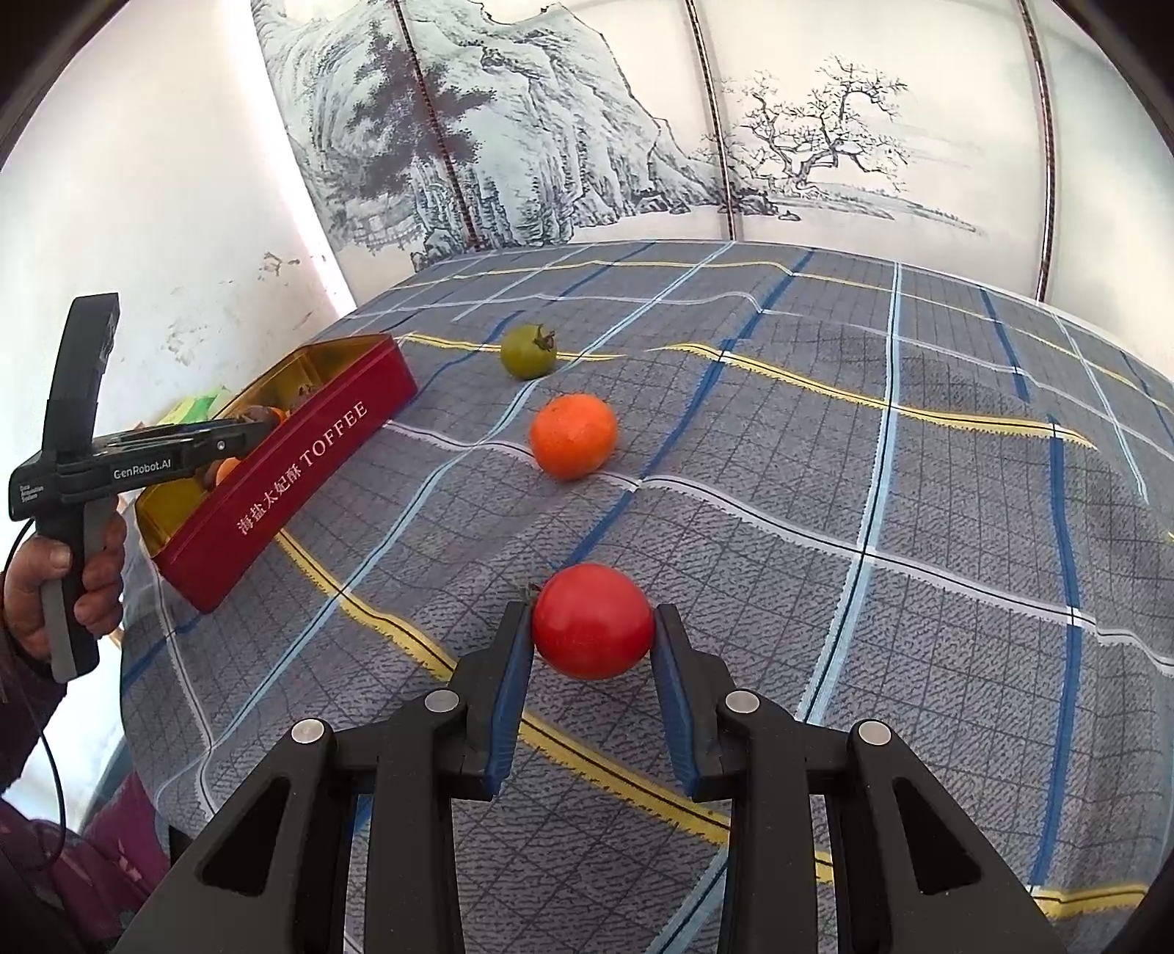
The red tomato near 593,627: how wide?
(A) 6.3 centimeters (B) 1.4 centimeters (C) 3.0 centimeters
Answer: C
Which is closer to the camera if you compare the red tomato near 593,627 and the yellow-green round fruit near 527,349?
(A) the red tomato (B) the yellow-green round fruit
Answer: A
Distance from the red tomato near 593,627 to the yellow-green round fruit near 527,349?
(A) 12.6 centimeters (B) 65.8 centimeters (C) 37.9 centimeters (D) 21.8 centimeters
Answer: D
